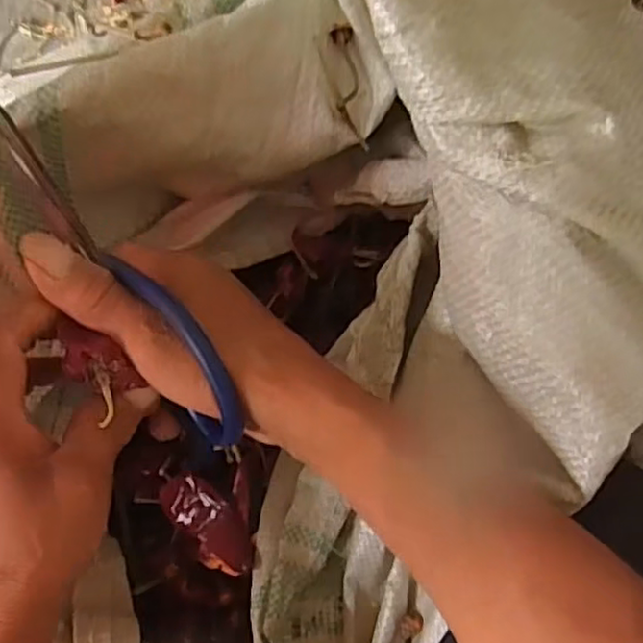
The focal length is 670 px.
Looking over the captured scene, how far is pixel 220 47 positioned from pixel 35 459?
0.710 ft

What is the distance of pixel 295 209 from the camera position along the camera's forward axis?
450 mm

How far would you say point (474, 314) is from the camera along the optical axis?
0.31m

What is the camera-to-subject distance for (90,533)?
0.934ft

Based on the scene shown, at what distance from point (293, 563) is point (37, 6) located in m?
1.01

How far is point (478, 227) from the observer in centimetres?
29.9

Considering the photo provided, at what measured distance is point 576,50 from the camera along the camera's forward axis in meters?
0.30

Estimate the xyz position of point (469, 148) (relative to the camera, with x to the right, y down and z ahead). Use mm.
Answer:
(62, -68, 290)

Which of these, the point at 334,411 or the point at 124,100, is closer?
the point at 334,411

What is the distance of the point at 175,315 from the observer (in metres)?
0.28

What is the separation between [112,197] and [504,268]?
0.838ft

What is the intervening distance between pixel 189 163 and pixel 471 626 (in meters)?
0.28

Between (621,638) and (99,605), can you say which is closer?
(621,638)

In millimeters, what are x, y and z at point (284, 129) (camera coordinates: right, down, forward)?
(-18, -97, 379)

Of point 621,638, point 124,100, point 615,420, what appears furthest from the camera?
point 124,100

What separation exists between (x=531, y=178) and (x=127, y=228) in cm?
26.5

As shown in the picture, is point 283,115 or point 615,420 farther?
point 283,115

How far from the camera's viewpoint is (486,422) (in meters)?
0.33

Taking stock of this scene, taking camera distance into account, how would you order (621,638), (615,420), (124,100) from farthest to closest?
(124,100)
(615,420)
(621,638)

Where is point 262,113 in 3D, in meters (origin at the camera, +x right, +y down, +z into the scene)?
(-0.029, -0.103, 0.375)

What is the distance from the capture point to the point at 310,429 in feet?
0.93

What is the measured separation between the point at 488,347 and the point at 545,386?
32mm

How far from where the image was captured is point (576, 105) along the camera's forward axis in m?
0.28
